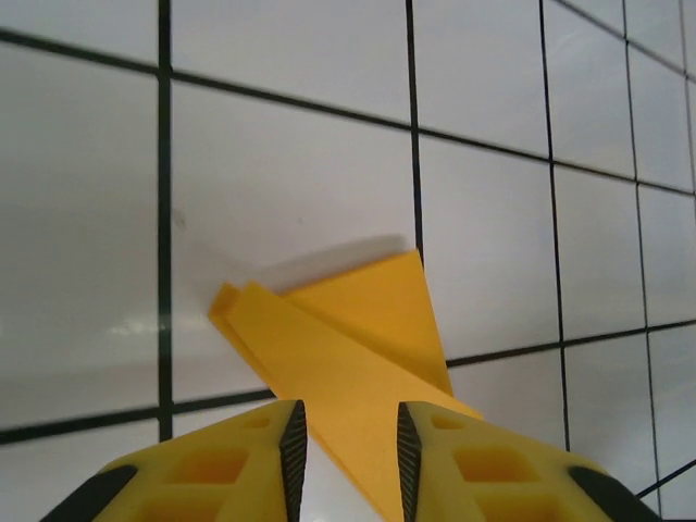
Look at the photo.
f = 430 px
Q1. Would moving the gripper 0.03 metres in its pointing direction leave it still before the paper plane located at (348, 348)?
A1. yes

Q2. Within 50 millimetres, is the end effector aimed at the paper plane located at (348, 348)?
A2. yes

